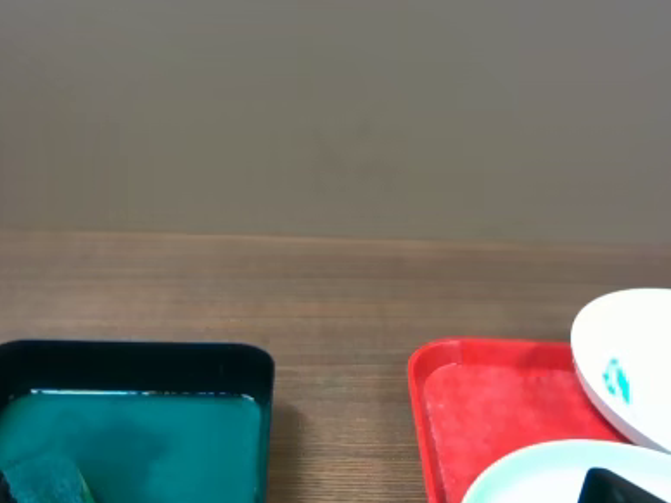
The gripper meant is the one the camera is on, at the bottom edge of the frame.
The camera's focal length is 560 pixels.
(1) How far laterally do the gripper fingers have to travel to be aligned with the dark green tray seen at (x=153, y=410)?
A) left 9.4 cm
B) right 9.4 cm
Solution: A
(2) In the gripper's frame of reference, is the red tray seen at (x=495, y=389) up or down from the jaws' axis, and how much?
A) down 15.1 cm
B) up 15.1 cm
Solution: A
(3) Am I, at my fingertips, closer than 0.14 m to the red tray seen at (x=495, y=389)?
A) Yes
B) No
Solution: B
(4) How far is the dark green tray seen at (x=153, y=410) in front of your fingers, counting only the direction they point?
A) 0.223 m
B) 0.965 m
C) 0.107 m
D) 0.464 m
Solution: A
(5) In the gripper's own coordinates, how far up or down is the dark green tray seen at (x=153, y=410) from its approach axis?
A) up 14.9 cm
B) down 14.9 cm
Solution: B
